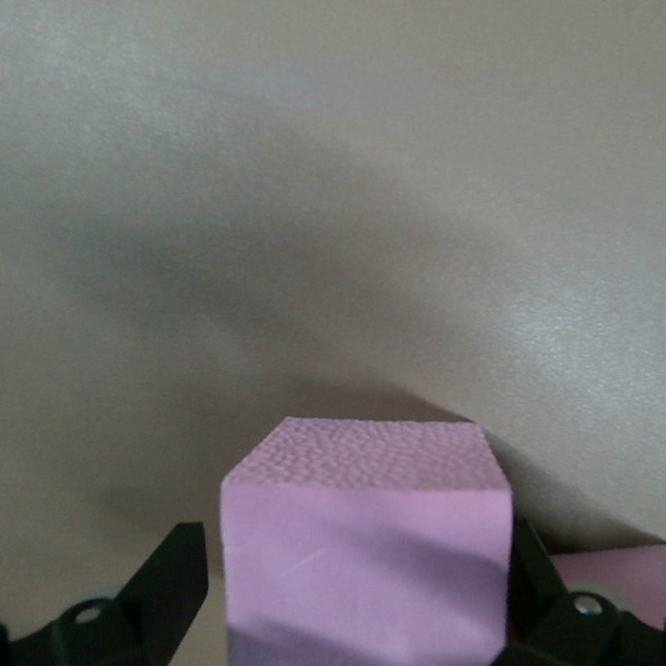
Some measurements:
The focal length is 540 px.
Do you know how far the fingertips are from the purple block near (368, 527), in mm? It measures 69mm.
